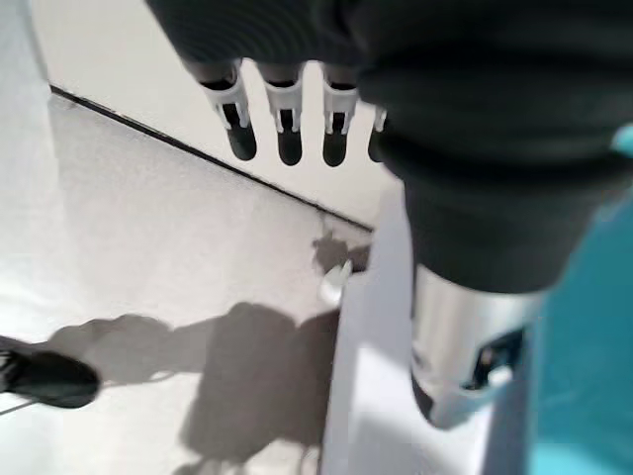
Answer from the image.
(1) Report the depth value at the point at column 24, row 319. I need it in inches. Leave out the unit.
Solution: 18.2
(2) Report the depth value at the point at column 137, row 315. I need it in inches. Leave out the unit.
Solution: 20.4
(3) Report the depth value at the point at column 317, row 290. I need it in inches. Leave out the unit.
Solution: 26.9
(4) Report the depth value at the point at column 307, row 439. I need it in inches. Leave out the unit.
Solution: 22.7
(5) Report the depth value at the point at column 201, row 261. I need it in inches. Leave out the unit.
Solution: 23.3
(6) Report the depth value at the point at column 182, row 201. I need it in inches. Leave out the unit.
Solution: 24.1
